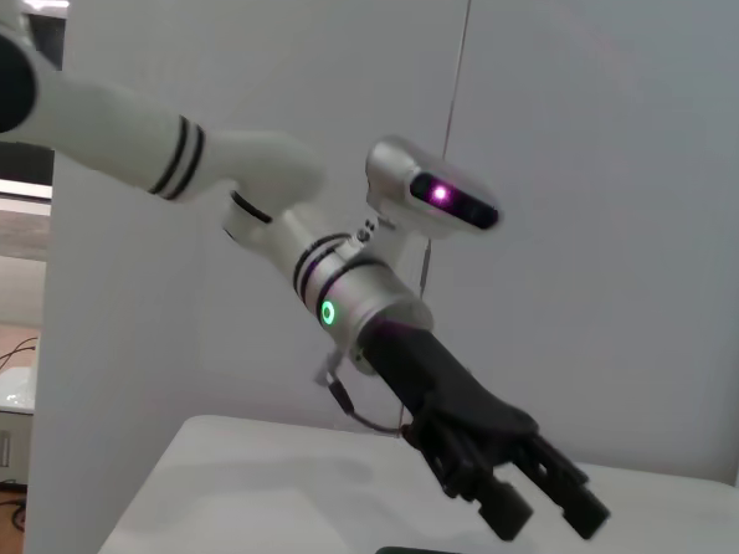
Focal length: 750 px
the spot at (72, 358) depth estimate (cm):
77
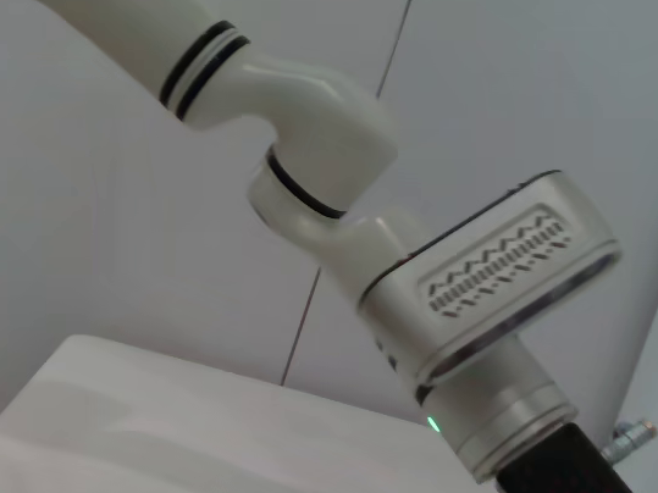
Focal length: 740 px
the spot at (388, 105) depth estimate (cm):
73
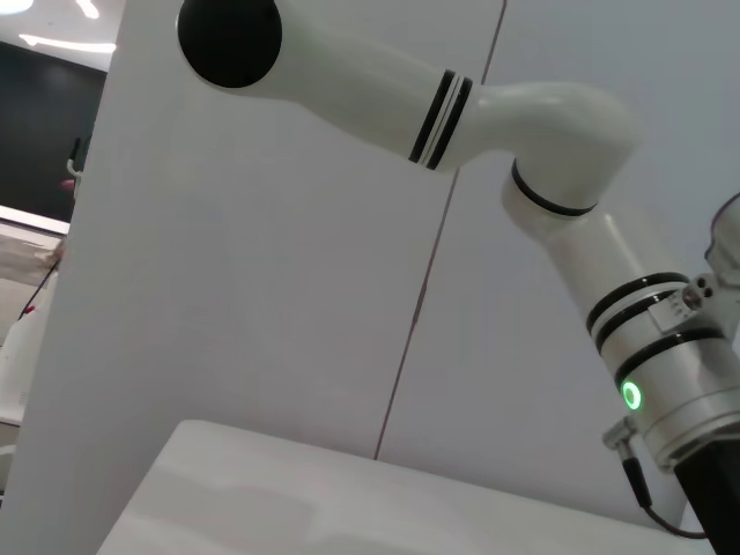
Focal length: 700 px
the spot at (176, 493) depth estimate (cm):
55
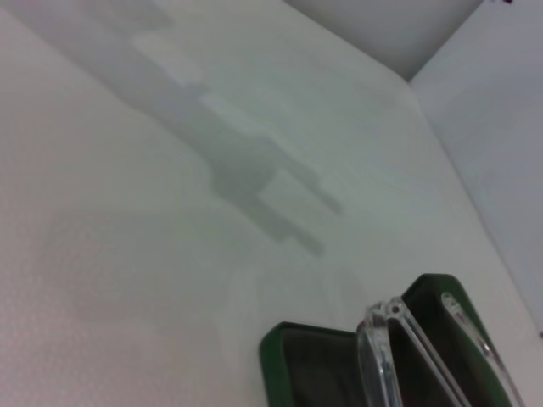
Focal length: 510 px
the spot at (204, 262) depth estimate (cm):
27
